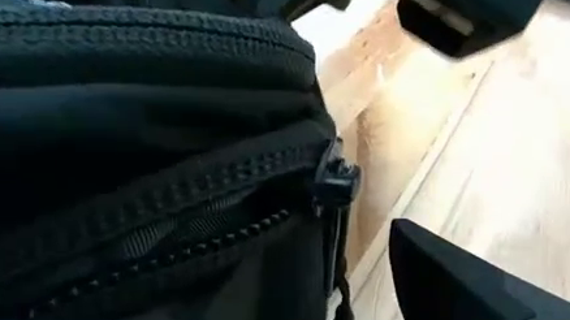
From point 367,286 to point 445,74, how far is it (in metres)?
0.195

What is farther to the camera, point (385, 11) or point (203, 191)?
point (385, 11)

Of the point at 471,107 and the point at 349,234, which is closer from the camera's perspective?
the point at 349,234

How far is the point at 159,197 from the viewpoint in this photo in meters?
0.079

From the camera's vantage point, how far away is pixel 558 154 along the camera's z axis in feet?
0.859

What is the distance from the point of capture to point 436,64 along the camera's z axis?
323 mm

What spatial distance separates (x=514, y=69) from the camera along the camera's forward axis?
0.332 meters

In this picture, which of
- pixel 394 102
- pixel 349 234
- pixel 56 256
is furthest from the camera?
pixel 394 102

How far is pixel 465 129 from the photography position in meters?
0.270

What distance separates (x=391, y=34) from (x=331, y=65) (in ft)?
0.257

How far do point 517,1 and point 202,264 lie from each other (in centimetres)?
13.7

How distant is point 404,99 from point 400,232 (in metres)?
0.207

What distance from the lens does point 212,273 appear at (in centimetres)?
7.5

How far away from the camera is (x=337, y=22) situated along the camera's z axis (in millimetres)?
353

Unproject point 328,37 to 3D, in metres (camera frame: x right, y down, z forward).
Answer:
(0.035, -0.098, 0.335)

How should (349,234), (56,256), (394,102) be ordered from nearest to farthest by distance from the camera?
(56,256) → (349,234) → (394,102)

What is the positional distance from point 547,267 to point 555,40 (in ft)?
0.860

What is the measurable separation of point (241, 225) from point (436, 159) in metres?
0.185

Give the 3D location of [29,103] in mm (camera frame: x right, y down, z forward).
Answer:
(-45, -10, 74)

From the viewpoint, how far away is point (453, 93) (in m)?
0.298

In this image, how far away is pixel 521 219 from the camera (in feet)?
0.726

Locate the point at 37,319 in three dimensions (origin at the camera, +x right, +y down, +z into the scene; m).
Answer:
(-0.043, 0.028, 0.072)

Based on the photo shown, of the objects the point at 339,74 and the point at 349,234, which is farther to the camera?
the point at 339,74
